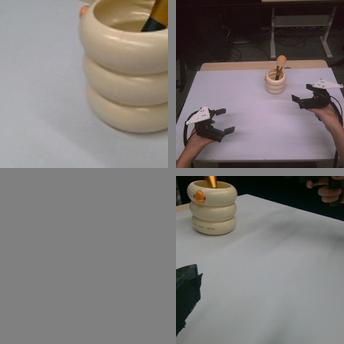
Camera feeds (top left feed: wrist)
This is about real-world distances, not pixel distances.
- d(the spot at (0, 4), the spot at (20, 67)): 19.7 cm
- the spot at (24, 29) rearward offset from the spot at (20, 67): 7.2 cm
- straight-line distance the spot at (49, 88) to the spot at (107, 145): 10.0 cm
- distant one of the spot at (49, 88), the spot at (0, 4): The spot at (0, 4)
